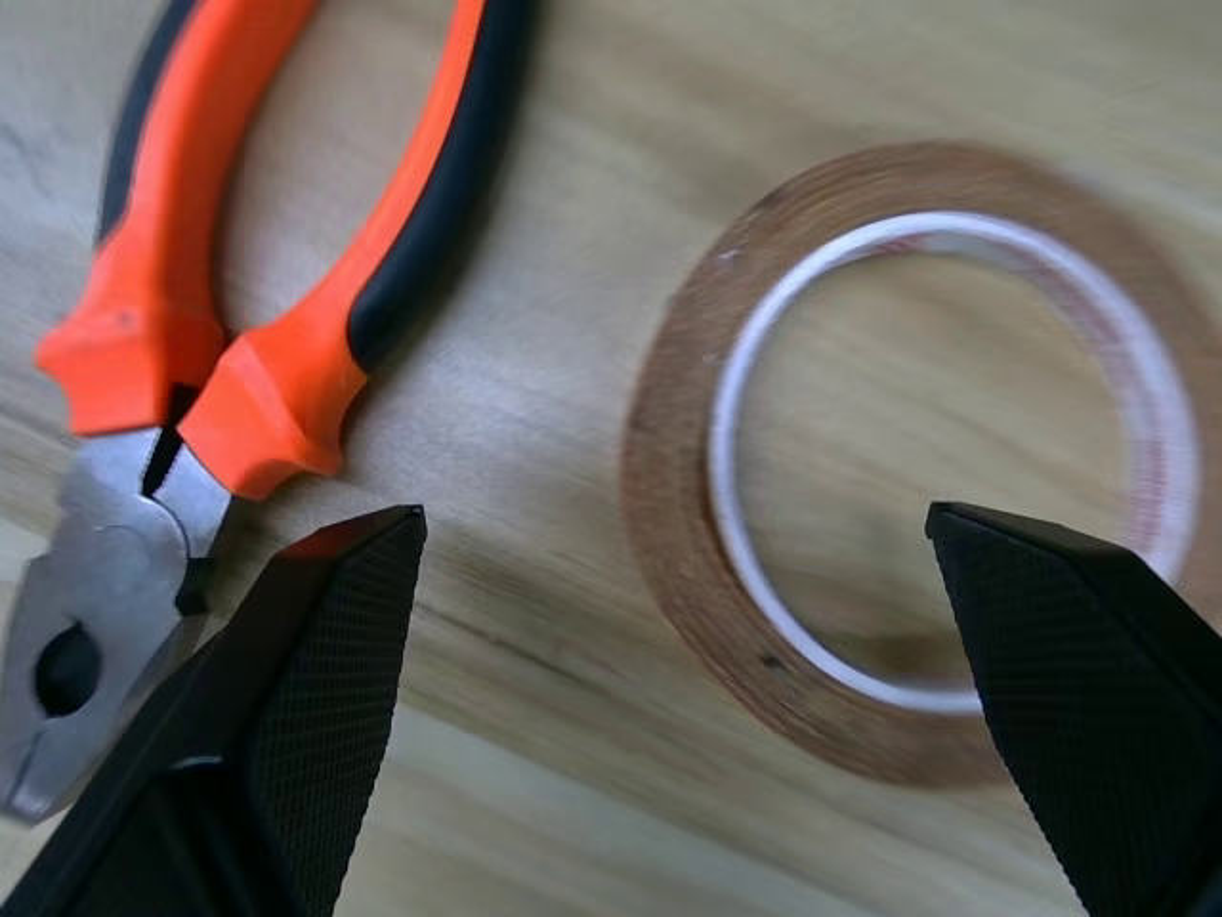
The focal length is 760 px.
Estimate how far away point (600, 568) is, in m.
0.127
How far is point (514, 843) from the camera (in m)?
0.126
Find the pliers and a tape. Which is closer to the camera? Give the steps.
Pliers: pixel (193, 425), depth ~ 10.5 cm
Tape: pixel (940, 199), depth ~ 13.3 cm
Depths: 10.5 < 13.3
Closer: pliers
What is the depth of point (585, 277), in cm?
12.9
